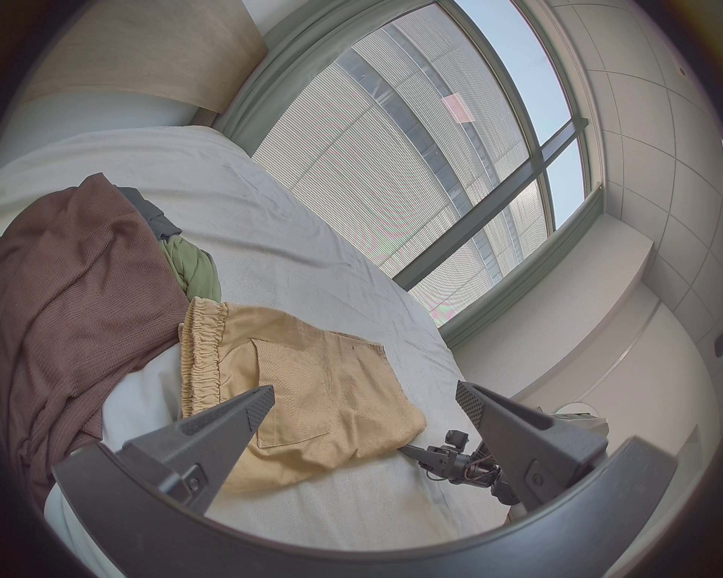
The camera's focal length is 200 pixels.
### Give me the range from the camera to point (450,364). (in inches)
42.7 inches

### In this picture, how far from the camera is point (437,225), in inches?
53.1 inches

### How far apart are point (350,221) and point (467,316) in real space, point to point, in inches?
54.0 inches

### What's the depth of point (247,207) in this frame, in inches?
18.5 inches

